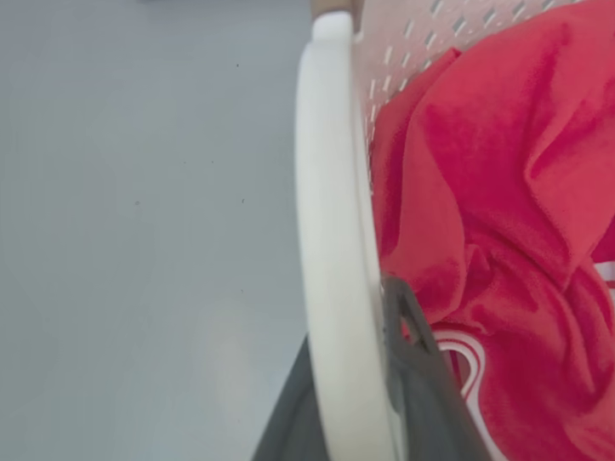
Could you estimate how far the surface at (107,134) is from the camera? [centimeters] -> 38.9
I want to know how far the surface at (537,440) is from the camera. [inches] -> 5.6
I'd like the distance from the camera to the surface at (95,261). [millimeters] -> 358
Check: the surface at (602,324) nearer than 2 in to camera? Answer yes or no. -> no
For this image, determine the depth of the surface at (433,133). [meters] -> 0.155
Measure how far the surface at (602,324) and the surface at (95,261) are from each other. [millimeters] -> 352
